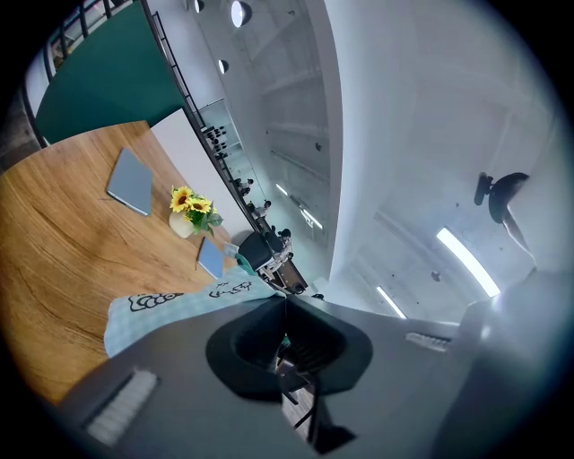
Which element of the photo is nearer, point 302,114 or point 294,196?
point 302,114

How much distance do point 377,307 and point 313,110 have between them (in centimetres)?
566.7

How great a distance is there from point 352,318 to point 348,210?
7.307 feet

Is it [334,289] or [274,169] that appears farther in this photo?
[274,169]

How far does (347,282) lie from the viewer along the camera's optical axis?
4.104 meters

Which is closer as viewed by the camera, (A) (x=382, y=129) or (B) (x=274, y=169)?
(A) (x=382, y=129)

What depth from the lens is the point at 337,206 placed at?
1.903 meters

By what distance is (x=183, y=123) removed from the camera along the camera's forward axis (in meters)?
0.492

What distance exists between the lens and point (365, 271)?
3733 mm

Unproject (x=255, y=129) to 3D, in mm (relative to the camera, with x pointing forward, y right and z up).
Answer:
(4342, -1183, 3700)

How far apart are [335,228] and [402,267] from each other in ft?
6.307

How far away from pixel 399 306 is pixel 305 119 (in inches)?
212.62

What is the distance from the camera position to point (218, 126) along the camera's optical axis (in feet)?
13.886

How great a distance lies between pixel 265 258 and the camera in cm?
148.8

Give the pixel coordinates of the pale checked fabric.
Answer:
(180, 309)

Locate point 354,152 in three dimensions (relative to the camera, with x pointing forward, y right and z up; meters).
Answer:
(1.317, 0.767, 0.851)

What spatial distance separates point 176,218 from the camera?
40.3 cm

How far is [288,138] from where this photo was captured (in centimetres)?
375.7
